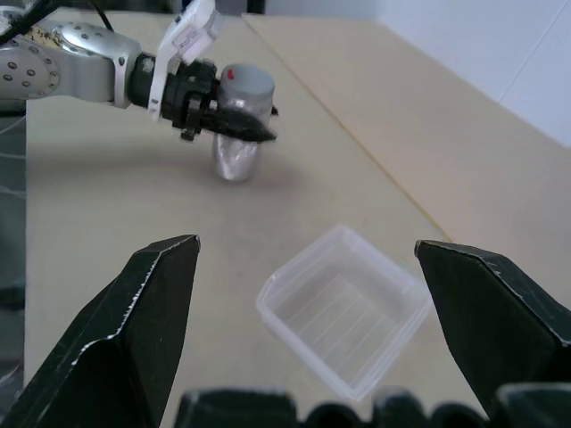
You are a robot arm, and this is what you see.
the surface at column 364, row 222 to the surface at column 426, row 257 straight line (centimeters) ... 29
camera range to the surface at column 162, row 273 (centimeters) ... 7
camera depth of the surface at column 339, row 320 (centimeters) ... 31
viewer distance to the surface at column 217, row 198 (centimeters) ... 37
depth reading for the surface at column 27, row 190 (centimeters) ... 33
